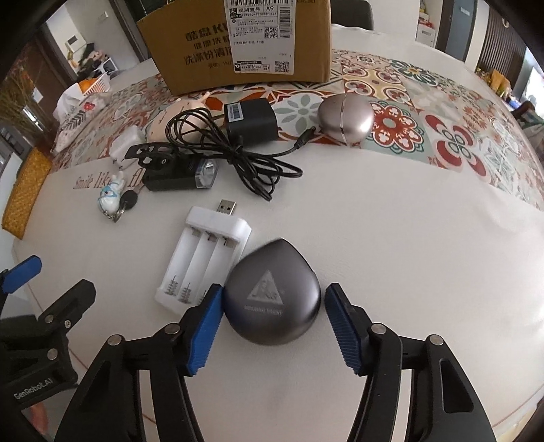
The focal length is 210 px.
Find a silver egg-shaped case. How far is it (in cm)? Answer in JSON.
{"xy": [345, 119], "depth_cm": 14.5}
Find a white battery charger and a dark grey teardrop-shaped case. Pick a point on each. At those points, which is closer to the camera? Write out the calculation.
White battery charger: at (201, 261), depth ≈ 13.8 cm
Dark grey teardrop-shaped case: at (272, 299), depth ≈ 10.1 cm
Depths: 10.1 < 13.8
Answer: dark grey teardrop-shaped case
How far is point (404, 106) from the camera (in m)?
0.181
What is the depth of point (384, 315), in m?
0.113
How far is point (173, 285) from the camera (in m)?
0.132
